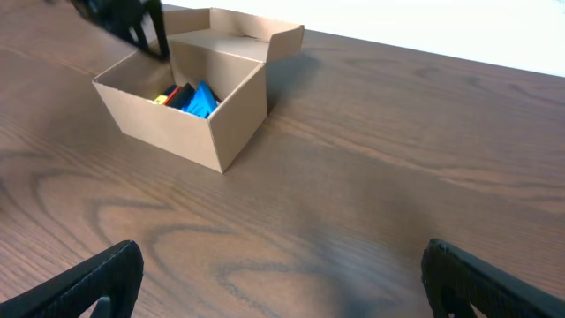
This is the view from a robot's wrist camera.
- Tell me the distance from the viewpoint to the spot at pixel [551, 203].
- Close to 35.7 centimetres.
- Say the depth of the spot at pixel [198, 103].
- About 43.5 centimetres.
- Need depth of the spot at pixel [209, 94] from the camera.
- That's 44.9 centimetres.
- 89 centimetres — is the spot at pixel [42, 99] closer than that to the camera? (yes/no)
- Yes
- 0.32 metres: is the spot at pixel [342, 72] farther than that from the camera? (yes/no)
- Yes
